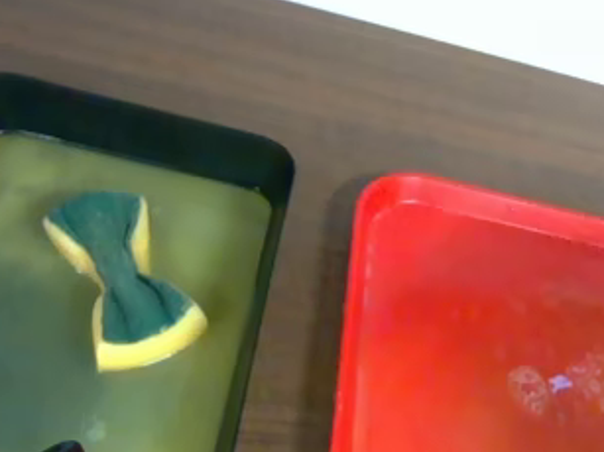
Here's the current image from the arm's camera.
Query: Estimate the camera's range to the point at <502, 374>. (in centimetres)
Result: 36.1
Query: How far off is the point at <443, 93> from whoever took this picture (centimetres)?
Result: 53.9
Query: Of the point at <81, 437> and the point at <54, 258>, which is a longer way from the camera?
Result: point at <54, 258>
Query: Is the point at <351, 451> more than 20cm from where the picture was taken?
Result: yes
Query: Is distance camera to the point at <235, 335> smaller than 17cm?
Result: no
